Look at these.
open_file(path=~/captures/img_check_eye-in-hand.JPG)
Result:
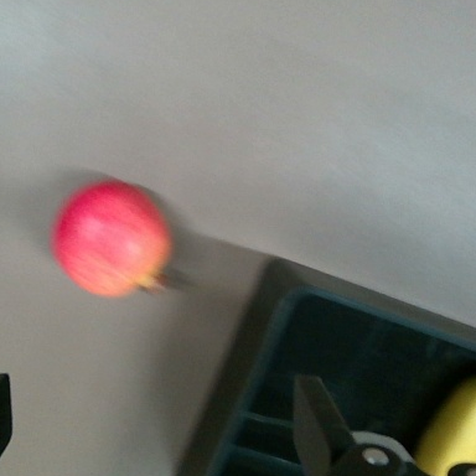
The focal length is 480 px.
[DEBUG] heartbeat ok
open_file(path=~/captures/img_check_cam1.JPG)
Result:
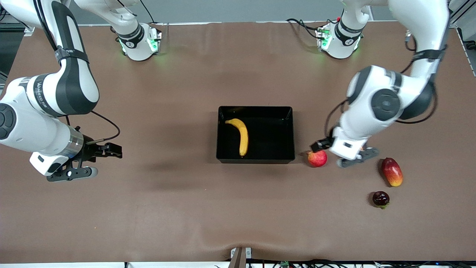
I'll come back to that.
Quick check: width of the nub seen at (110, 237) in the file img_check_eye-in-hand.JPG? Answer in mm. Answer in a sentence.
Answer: I'd put it at 79 mm.
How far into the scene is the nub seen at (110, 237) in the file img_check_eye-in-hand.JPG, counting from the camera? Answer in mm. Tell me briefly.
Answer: Roughly 301 mm from the viewpoint.
